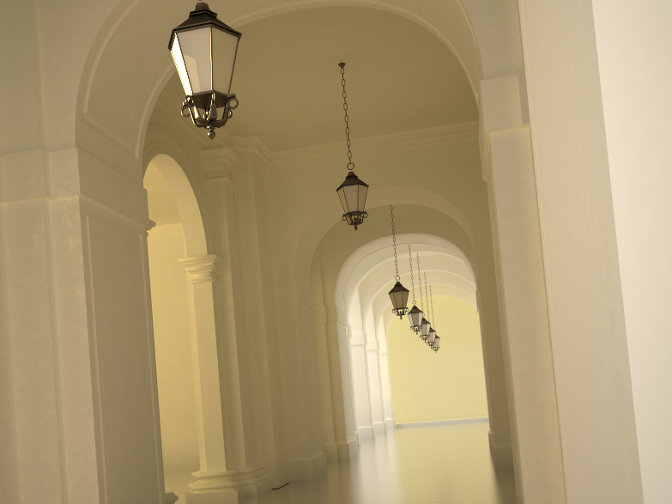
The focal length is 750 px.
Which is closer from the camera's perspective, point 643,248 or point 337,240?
point 643,248

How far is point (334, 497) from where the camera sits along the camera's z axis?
38.1ft

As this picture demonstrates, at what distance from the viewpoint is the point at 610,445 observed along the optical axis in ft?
5.80

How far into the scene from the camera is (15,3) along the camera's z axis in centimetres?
714

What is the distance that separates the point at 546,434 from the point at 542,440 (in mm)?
53

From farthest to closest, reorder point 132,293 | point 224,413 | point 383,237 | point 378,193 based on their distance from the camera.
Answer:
point 383,237 → point 378,193 → point 224,413 → point 132,293

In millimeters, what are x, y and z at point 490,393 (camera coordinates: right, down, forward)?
(2987, 2727, 14396)

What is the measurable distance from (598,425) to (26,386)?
5.76 meters

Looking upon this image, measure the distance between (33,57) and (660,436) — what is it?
683 centimetres

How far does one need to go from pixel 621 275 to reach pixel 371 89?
38.5ft

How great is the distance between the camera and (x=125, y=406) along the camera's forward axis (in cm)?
707

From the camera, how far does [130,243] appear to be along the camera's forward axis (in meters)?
7.73

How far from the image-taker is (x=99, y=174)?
722 cm

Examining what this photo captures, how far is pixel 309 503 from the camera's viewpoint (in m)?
11.1

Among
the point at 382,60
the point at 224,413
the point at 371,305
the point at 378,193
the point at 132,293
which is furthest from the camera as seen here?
the point at 371,305

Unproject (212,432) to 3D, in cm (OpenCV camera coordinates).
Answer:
(-215, 311, 1272)

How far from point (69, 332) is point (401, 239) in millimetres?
14149

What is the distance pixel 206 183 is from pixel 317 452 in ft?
19.4

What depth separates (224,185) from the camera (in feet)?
45.5

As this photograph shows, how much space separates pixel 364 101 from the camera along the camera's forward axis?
44.0 ft

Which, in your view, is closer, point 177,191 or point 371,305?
point 177,191

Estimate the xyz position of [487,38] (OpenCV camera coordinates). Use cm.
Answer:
(121, -168, 638)

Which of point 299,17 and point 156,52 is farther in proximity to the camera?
point 299,17
